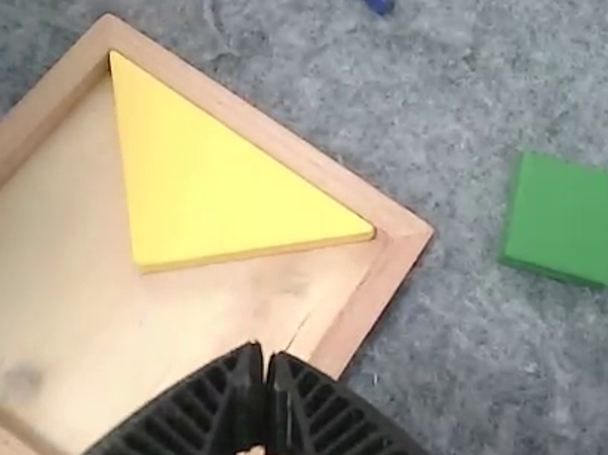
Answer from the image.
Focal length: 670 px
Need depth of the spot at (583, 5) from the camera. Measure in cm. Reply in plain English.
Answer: The spot at (583, 5) sits 24.0 cm from the camera.
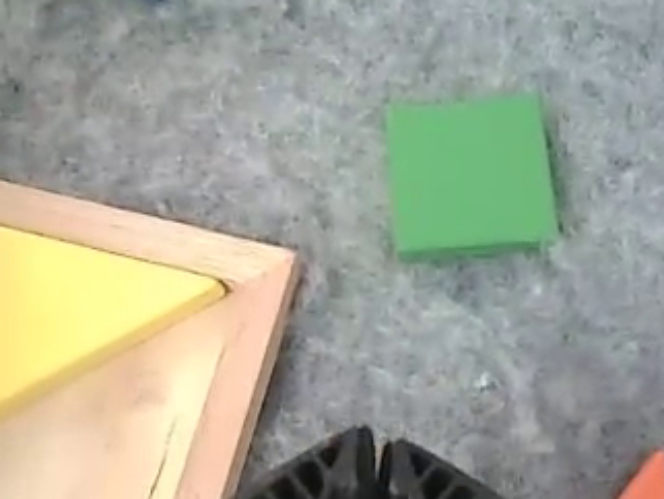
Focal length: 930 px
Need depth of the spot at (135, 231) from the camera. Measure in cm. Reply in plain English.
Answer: The spot at (135, 231) sits 21.2 cm from the camera.
